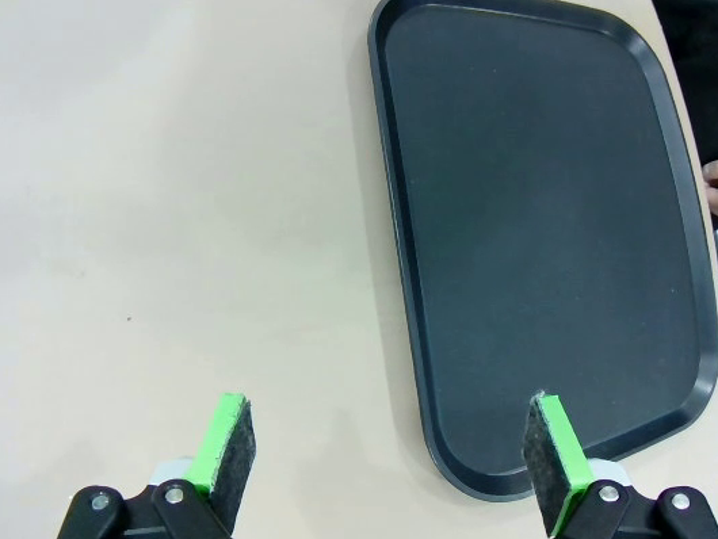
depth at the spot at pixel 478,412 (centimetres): 28
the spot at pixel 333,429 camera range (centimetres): 26
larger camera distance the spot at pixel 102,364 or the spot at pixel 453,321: spot at pixel 453,321
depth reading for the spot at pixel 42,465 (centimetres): 23
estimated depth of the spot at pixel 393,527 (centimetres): 26
